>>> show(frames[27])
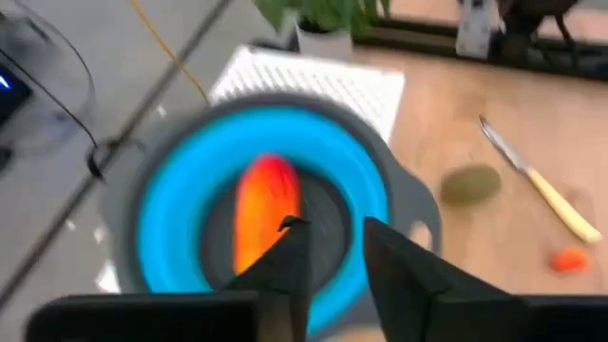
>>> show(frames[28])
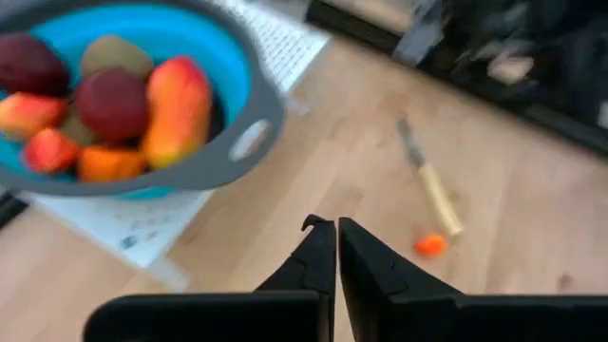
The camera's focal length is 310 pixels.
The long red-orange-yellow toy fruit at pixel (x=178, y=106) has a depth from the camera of 22.7 cm.
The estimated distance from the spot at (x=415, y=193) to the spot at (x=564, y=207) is 24.2 cm.
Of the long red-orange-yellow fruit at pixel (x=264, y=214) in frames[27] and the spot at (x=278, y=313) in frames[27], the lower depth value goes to the spot at (x=278, y=313) in frames[27].
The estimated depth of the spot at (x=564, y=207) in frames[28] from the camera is 46.9 cm.
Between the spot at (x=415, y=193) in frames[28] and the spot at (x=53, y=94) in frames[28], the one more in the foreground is the spot at (x=53, y=94) in frames[28].
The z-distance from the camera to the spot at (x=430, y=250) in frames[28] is 38.4 cm.
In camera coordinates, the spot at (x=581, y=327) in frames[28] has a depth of 3.6 cm.
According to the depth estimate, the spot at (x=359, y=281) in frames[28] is 7.8 cm from the camera.
